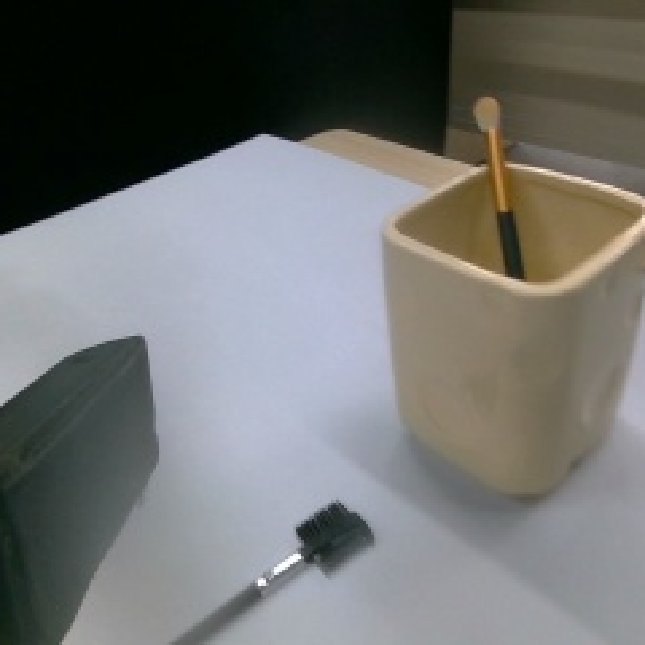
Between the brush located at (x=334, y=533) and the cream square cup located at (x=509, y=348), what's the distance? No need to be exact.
around 110 millimetres
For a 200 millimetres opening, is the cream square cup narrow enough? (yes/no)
yes
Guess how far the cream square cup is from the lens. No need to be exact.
around 191 millimetres
